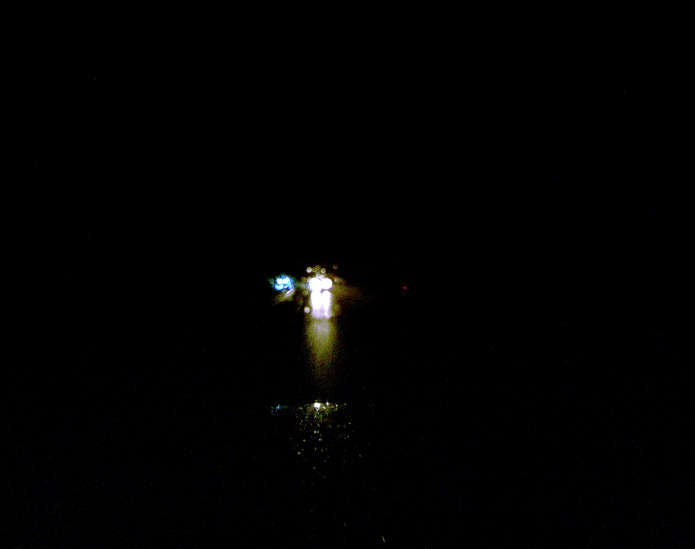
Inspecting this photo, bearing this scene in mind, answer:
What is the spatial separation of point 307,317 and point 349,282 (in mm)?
33611

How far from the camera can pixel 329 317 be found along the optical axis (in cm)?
1002

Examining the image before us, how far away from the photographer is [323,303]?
50.2 ft

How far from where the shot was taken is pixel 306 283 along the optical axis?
52481 millimetres

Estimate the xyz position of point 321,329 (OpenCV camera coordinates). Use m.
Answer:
(-0.89, 1.68, 7.91)

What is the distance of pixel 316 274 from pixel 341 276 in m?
17.6

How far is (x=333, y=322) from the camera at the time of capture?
28.9 feet

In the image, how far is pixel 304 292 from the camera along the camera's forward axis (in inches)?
1007

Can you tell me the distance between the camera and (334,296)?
64.6ft

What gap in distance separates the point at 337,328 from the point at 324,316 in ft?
8.77

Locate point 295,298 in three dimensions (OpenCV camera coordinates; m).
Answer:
(-3.91, 1.54, 17.79)

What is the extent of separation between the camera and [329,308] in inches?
493

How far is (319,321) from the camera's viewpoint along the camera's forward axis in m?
9.15

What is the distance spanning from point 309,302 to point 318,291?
483 inches

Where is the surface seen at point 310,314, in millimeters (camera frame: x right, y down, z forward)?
(-1717, 1665, 10923)

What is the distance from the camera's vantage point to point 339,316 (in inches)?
400
